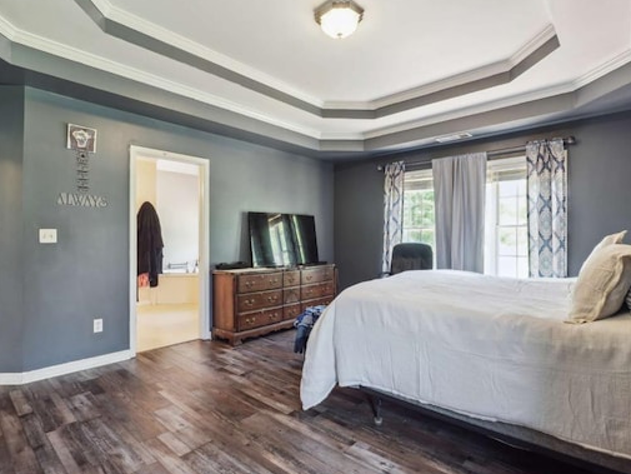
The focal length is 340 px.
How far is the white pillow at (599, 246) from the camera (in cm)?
220.7
